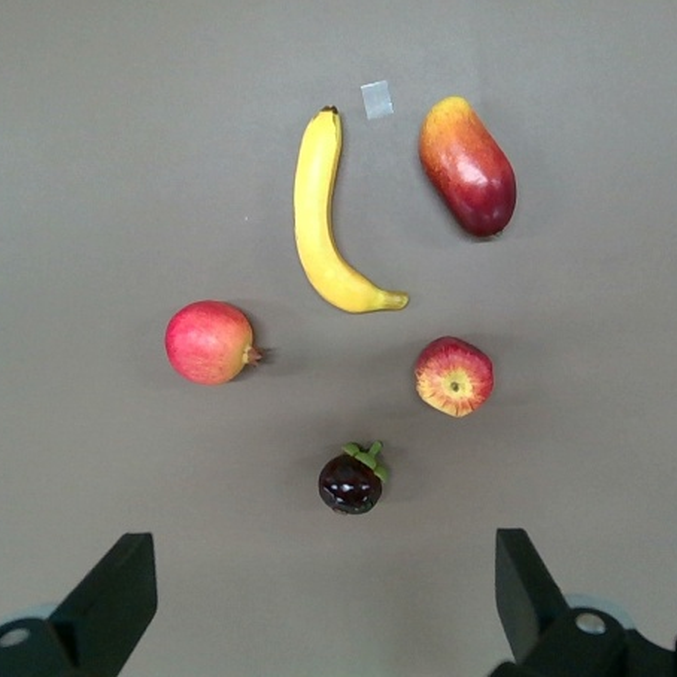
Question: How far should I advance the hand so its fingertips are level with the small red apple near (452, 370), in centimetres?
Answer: ~34.2 centimetres

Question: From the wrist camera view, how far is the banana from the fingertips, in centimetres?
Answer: ~37.6 centimetres

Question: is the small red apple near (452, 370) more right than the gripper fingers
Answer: yep

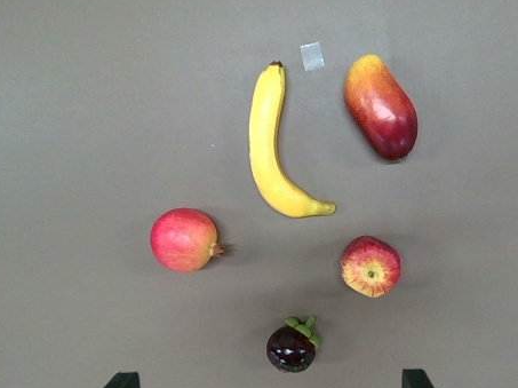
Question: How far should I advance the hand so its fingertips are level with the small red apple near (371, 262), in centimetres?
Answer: ~34.2 centimetres

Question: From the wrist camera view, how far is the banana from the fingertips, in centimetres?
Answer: ~37.6 centimetres

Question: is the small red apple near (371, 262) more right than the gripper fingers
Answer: yep

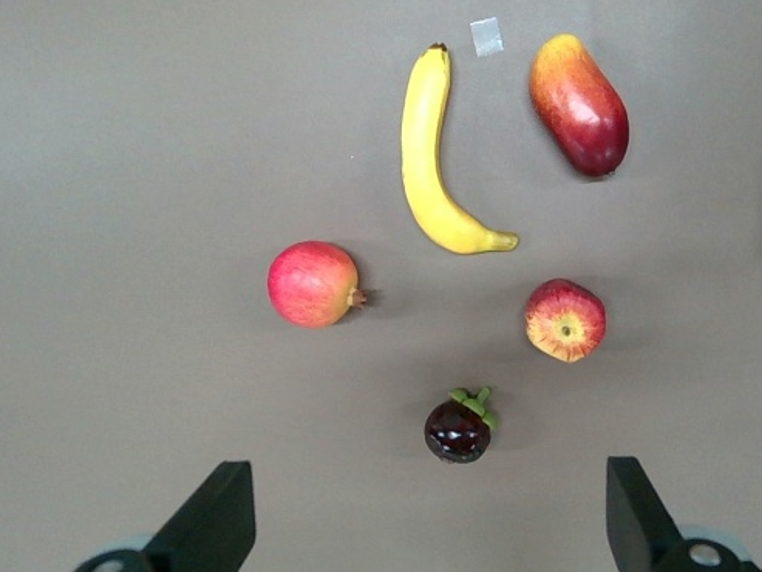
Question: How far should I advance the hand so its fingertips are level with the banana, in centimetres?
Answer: ~37.3 centimetres

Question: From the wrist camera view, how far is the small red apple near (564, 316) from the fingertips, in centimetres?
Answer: ~35.5 centimetres

